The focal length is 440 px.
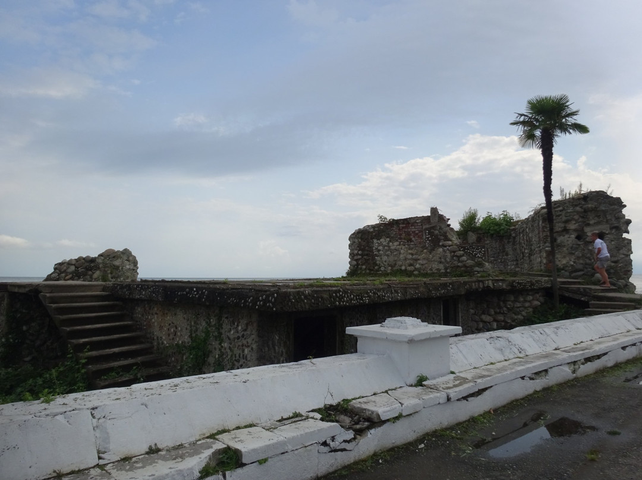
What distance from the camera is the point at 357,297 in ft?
19.3

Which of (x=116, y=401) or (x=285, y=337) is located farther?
(x=285, y=337)

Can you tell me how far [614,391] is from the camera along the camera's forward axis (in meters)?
4.68

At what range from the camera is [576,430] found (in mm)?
3518

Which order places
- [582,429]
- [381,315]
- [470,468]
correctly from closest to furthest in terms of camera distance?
[470,468], [582,429], [381,315]

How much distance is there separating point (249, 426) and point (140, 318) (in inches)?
223

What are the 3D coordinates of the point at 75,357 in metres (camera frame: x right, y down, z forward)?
(-3.50, 1.67, 6.32)

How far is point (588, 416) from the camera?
3.87 meters

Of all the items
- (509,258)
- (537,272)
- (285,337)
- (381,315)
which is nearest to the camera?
(285,337)

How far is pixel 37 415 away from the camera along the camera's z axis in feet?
6.99

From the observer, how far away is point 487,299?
9.91 metres

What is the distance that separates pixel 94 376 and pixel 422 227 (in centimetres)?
915

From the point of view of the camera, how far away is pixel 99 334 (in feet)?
23.3

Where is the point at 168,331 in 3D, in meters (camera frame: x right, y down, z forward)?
(-2.40, 1.45, 6.97)

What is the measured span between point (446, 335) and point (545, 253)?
38.6 feet

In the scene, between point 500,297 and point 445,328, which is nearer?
point 445,328

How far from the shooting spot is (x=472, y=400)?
12.1ft

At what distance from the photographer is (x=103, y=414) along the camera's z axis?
228cm

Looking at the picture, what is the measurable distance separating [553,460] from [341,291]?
314 cm

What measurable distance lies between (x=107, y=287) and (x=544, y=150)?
990cm

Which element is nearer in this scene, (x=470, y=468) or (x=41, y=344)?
(x=470, y=468)

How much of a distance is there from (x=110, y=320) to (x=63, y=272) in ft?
14.4

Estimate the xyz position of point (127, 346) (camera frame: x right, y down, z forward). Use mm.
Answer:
(-3028, 1670, 6930)
